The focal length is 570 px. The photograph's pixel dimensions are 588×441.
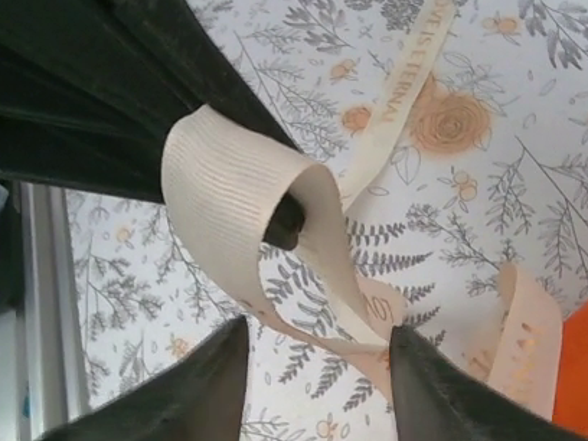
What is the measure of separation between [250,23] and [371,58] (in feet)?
0.364

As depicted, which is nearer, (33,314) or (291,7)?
(33,314)

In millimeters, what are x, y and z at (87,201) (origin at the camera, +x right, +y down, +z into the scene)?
(-144, -13, 407)

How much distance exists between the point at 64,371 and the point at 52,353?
0.054 feet

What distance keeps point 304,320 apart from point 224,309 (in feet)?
0.165

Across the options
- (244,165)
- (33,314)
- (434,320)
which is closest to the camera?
(244,165)

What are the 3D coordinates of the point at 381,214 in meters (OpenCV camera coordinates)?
(0.049, -0.003, 0.315)

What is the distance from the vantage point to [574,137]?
11.63 inches

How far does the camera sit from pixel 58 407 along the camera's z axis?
332 millimetres

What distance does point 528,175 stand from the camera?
294 mm

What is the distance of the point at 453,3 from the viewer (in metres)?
0.373

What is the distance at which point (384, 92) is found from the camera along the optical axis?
35.7 cm

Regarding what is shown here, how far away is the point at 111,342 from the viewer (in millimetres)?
339

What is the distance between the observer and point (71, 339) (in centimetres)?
35.3

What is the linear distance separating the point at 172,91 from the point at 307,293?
0.722 feet

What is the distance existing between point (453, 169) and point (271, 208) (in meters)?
0.241

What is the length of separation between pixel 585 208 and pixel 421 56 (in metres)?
0.145

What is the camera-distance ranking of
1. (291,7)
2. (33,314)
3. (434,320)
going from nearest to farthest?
(434,320) < (33,314) < (291,7)

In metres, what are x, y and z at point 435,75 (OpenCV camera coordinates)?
(0.087, -0.088, 0.350)

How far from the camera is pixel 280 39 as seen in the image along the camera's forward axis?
41.6 cm

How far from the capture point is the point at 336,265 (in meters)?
0.122

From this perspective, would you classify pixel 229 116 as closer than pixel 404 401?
Yes
